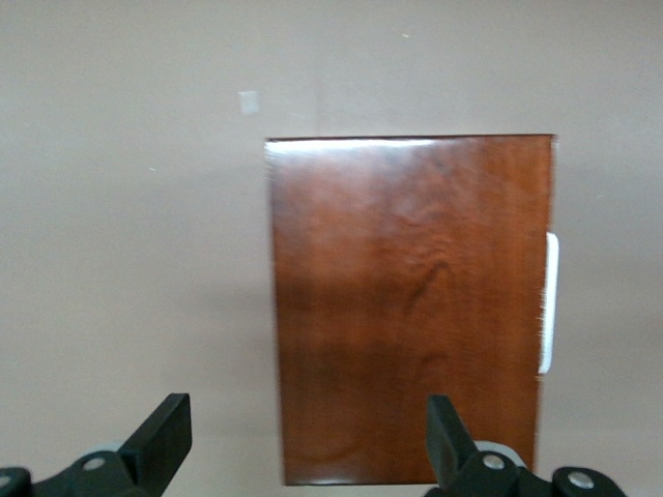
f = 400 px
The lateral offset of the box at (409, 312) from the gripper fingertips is 80mm right.
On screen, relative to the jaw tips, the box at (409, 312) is higher.
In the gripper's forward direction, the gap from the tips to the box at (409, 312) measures 211mm.
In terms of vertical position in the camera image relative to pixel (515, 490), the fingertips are further up.
